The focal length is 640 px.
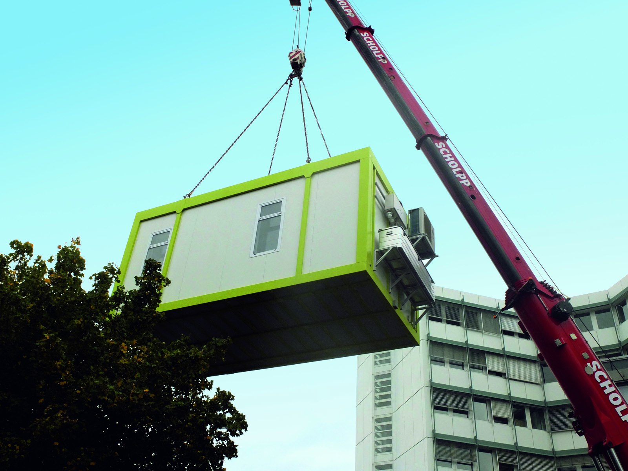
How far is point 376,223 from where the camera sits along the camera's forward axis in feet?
53.4

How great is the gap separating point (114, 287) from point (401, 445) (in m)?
27.9

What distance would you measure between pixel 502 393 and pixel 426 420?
582 cm

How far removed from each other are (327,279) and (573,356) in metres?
6.17

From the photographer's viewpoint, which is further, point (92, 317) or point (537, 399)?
point (537, 399)

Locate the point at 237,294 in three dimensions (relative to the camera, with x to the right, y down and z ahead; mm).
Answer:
(-1960, 1499, 16312)

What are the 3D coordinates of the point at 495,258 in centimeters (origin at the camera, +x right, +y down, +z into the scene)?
(490, 62, 1720)

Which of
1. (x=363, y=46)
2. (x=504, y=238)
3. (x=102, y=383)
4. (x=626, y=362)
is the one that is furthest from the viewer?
(x=626, y=362)

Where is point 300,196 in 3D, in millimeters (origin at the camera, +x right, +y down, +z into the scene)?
(-353, -1048, 17141)

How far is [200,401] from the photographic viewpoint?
12867mm

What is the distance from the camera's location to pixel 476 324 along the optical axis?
43.5m

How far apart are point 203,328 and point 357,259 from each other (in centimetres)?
544

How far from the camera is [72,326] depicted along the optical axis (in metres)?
12.6

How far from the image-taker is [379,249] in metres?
15.5

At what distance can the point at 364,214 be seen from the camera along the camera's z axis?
51.1ft

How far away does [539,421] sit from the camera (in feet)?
135

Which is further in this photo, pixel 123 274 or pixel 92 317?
pixel 123 274

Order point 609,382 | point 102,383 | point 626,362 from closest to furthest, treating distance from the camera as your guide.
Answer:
1. point 102,383
2. point 609,382
3. point 626,362

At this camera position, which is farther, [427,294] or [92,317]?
[427,294]

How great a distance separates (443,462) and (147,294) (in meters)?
29.1

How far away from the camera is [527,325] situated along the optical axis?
646 inches

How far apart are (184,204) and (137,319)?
21.1 ft

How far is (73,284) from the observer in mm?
13414
